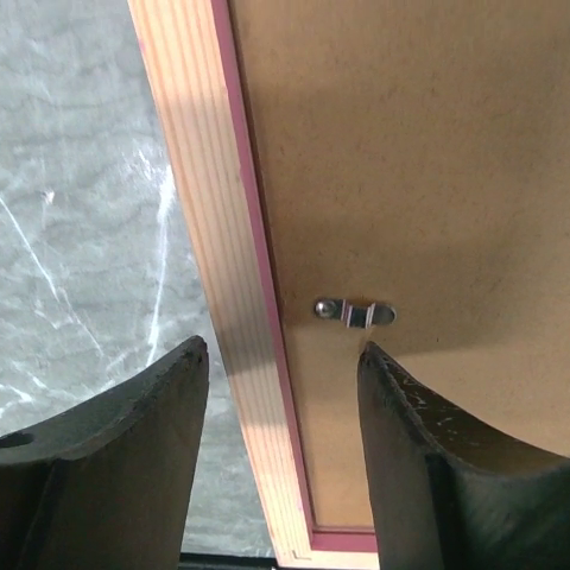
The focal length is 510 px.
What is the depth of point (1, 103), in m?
0.125
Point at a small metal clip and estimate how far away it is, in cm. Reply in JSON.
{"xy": [354, 314], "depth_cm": 15.0}
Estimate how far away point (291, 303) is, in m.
0.151
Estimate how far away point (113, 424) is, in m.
0.083
